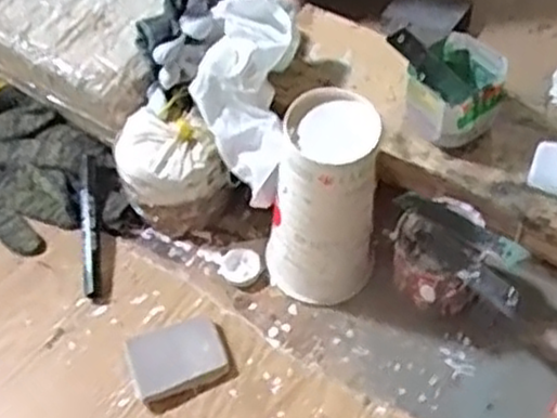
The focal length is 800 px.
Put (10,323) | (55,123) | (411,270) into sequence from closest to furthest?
(411,270) → (10,323) → (55,123)

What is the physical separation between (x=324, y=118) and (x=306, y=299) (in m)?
0.183

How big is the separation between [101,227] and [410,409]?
0.954 feet

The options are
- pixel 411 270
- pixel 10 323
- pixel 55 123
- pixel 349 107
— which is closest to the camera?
pixel 349 107

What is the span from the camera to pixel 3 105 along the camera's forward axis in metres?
0.733

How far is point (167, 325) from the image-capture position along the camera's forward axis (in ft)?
2.067

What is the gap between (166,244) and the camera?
26.72 inches

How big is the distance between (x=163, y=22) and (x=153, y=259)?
19.5 centimetres

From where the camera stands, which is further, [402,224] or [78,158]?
[78,158]

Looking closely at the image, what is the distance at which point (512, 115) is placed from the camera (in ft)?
2.062

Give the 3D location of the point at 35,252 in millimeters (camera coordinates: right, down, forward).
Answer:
(-203, 37, 678)

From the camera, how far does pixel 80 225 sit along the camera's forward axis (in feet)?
2.191

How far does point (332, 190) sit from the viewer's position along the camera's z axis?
0.515 meters

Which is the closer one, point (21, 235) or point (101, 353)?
point (101, 353)

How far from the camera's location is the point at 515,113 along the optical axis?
629 millimetres

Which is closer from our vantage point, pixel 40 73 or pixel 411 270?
pixel 411 270

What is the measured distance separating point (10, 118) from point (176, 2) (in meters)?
0.200

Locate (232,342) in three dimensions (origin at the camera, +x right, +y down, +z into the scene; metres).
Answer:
(-0.035, 0.101, 0.613)

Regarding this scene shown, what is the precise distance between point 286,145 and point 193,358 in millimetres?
186

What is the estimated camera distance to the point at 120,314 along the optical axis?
638 millimetres

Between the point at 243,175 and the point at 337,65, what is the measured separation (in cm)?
15.6

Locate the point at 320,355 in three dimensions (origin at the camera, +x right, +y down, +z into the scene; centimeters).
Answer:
(3.1, 11.0, 60.7)

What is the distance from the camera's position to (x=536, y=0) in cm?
79.8
